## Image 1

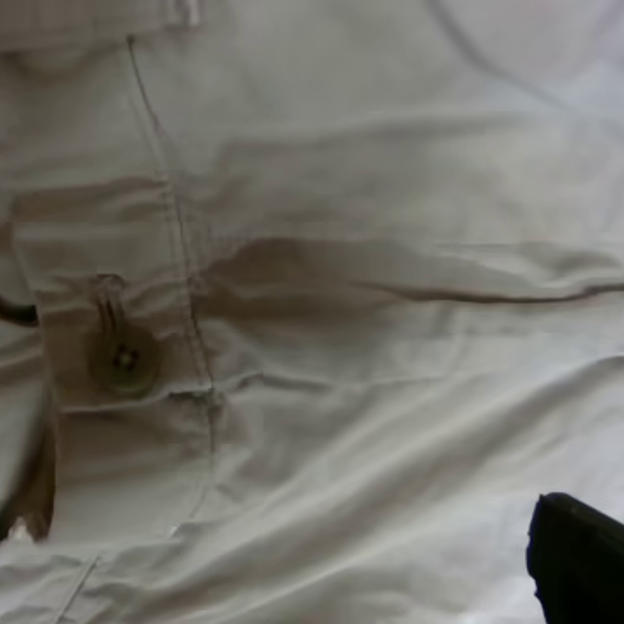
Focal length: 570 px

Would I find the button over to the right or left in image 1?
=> left
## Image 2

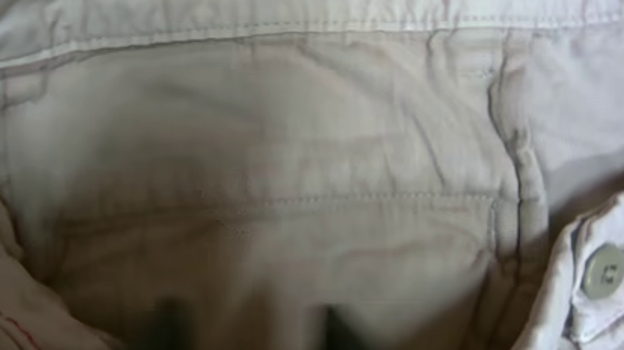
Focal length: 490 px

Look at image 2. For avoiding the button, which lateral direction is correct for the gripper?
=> left
